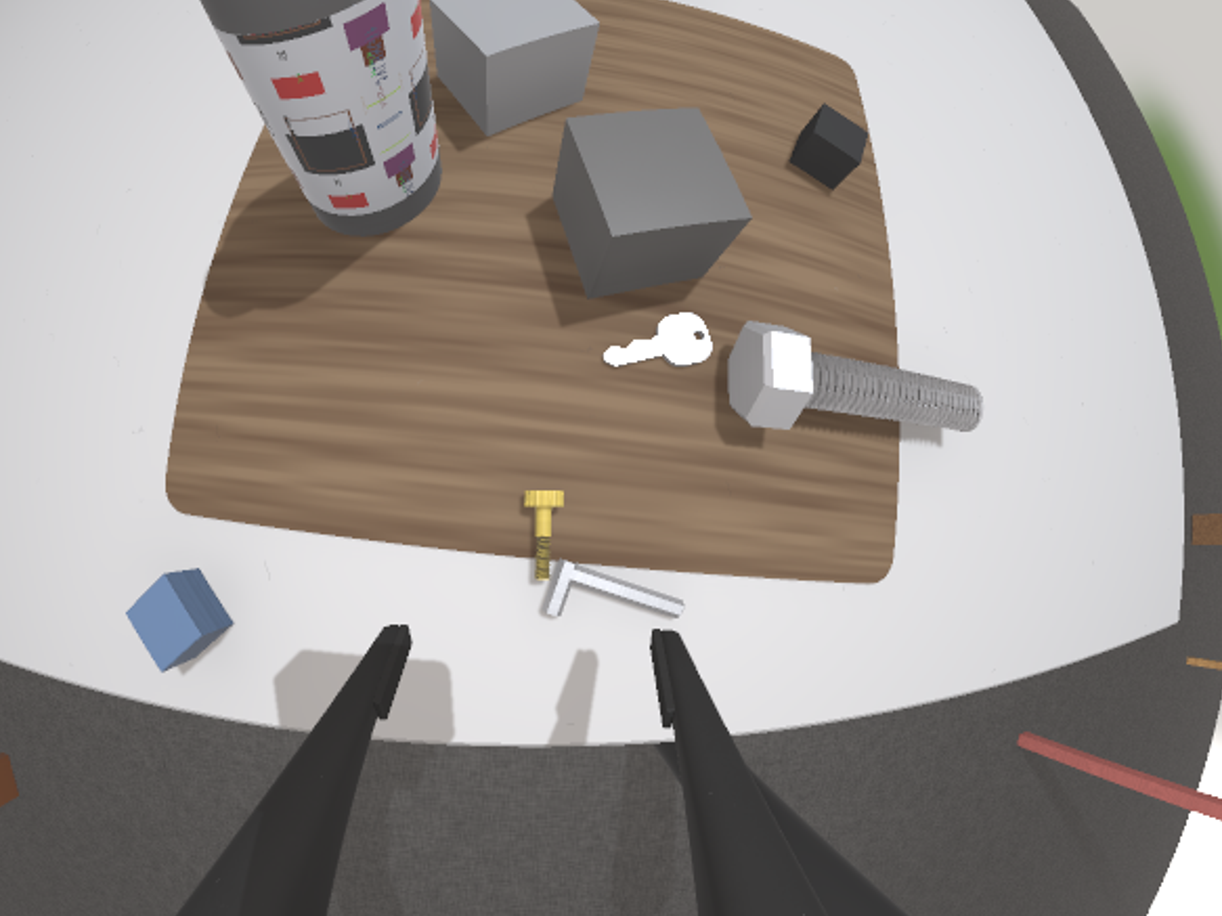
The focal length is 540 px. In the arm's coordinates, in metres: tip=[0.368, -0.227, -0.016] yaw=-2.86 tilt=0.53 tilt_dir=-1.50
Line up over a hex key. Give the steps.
Hex key: at (604, 587)
Going straight down, the gripper lands at: (522, 606)
Error right in the picture ≈ 0.026 m
Error up in the picture ≈ 0.006 m
Picture right, in the arm's axes = (cos(yaw), sin(yaw)) = (cos(-2.86), sin(-2.86)) = (-0.961, -0.278)
Picture up, in the arm's axes = (-sin(yaw), cos(yaw)) = (0.278, -0.961)
Move = error right × picture right + error up × picture up = 0.026 × (-0.961, -0.278) + 0.006 × (0.278, -0.961) = (-0.023, -0.013) m
Goal = tip + move = (0.368, -0.227) + (-0.023, -0.013) = (0.345, -0.240) m
Length of the move = √((-0.023)² + (-0.013)²) = 0.026 m
Already lined up (within 0.02 m)? 0.026 ≥ 0.02, so no
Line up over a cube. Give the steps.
Cube: at (179, 617)
Going straight down, the gripper lands at: (522, 606)
Error right in the picture ≈ -0.109 m
Error up in the picture ≈ -0.005 m
Picture right, in the arm's axes = (cos(yaw), sin(yaw)) = (cos(-2.86), sin(-2.86)) = (-0.961, -0.278)
Picture up, in the arm's axes = (-sin(yaw), cos(yaw)) = (0.278, -0.961)
Move = error right × picture right + error up × picture up = -0.109 × (-0.961, -0.278) + (-0.005) × (0.278, -0.961) = (0.103, 0.035) m
Goal = tip + move = (0.368, -0.227) + (0.103, 0.035) = (0.471, -0.192) m
Length of the move = √(0.103² + 0.035²) = 0.109 m
Already lined up (within 0.02 m)? 0.109 ≥ 0.02, so no
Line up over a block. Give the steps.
Block: at (644, 198)
Going straight down, the gripper lands at: (522, 606)
Error right in the picture ≈ 0.030 m
Error up in the picture ≈ 0.116 m
Picture right, in the arm's axes = (cos(yaw), sin(yaw)) = (cos(-2.86), sin(-2.86)) = (-0.961, -0.278)
Picture up, in the arm's axes = (-sin(yaw), cos(yaw)) = (0.278, -0.961)
Move = error right × picture right + error up × picture up = 0.030 × (-0.961, -0.278) + 0.116 × (0.278, -0.961) = (0.003, -0.120) m
Goal = tip + move = (0.368, -0.227) + (0.003, -0.120) = (0.371, -0.347) m
Length of the move = √(0.003² + (-0.120)²) = 0.120 m
Already lined up (within 0.02 m)? 0.120 ≥ 0.02, so no
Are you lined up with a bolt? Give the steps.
Bolt: at (543, 525)
Going straight down, the gripper lands at: (522, 606)
Error right in the picture ≈ 0.006 m
Error up in the picture ≈ 0.025 m
Picture right, in the arm's axes = (cos(yaw), sin(yaw)) = (cos(-2.86), sin(-2.86)) = (-0.961, -0.278)
Picture up, in the arm's axes = (-sin(yaw), cos(yaw)) = (0.278, -0.961)
Move = error right × picture right + error up × picture up = 0.006 × (-0.961, -0.278) + 0.025 × (0.278, -0.961) = (0.001, -0.026) m
Goal = tip + move = (0.368, -0.227) + (0.001, -0.026) = (0.369, -0.253) m
Length of the move = √(0.001² + (-0.026)²) = 0.026 m
Lined up (within 0.02 m)? 0.026 ≥ 0.02, so no
